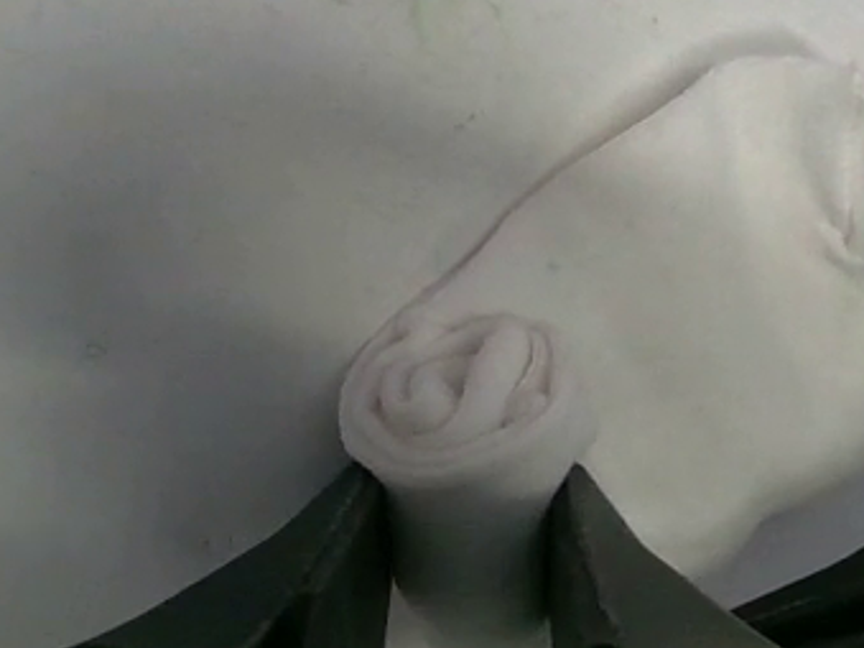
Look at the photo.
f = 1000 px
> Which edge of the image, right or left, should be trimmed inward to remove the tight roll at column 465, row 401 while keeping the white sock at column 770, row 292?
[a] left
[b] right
[a] left
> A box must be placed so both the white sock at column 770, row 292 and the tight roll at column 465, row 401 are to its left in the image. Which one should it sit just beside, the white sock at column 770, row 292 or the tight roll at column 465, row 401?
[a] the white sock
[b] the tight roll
[a] the white sock
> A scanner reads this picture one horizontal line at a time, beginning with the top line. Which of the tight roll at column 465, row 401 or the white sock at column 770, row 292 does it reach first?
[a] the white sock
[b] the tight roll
[a] the white sock
